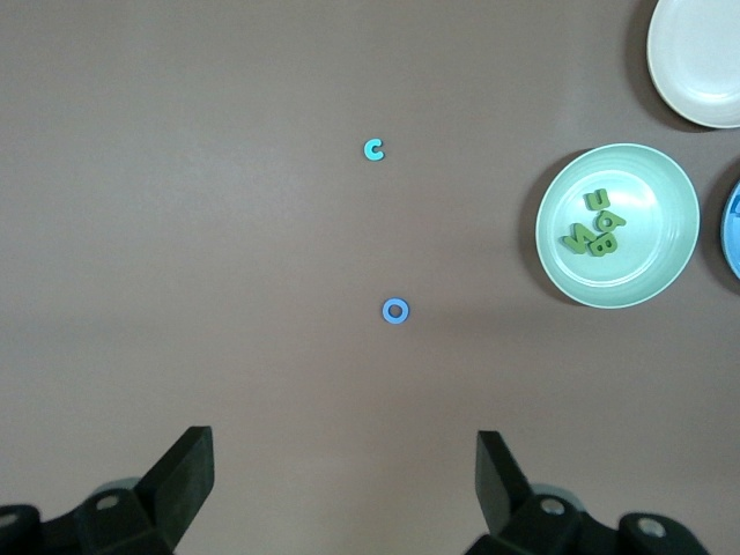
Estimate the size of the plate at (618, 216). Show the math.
Real size ≈ 19.8 cm
Opposite edges: (557, 285), (678, 165)
Apparent size = √((678 − 557)² + (285 − 165)²) = 170 px
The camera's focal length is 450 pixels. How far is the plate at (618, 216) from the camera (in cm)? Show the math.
Distance from the camera = focal length × real size / apparent size = 450 × 19.8 / 170 = 52.4 cm
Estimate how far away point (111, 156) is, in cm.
54.7
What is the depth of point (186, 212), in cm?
55.9
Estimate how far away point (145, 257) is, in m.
0.568
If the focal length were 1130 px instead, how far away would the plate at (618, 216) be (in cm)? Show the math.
Distance from the camera = focal length × real size / apparent size = 1130 × 19.8 / 170 = 131.6 cm
